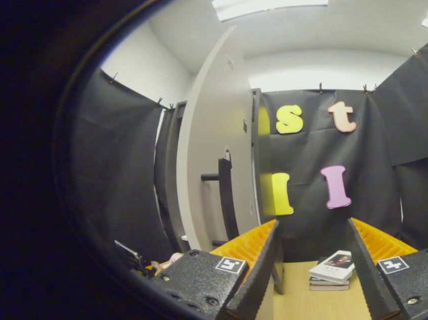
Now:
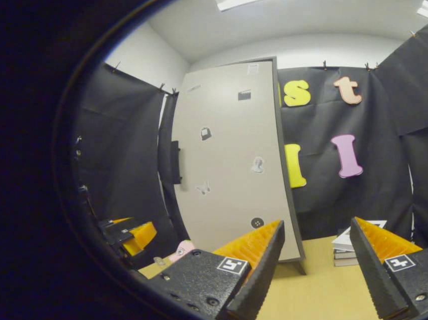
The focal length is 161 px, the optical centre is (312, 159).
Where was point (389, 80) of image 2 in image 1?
[386, 105]
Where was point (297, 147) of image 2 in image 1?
[286, 176]
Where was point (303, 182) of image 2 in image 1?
[290, 210]
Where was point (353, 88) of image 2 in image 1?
[348, 114]
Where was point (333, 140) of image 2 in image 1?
[322, 171]
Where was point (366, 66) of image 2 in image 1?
[364, 88]
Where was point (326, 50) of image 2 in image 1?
[324, 70]
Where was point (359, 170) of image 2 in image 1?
[347, 201]
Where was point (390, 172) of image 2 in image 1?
[380, 204]
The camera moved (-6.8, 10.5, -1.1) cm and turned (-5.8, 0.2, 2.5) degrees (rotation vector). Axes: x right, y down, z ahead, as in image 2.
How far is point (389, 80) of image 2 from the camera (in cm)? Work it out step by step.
In image 1: (386, 105)
Lens distortion: too large to triangulate
Estimated depth ≈ 89.9 cm
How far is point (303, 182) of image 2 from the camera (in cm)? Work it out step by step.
In image 1: (290, 210)
Lens distortion: too large to triangulate
Estimated depth ≈ 95.7 cm
